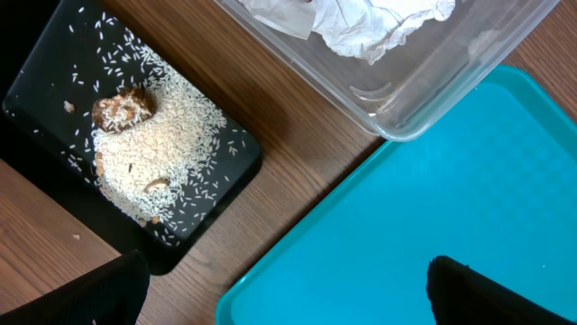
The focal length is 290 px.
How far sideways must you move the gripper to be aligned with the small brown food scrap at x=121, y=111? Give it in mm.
163 millimeters to the left.

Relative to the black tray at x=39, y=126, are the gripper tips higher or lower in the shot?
Lower.

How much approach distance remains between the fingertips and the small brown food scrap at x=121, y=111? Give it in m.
0.206 meters.

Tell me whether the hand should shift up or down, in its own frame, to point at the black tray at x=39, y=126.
Down.

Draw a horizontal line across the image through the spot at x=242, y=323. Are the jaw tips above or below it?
Above.

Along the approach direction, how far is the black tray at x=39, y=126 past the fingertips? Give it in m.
0.234 meters.

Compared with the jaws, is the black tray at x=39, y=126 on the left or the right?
Left.

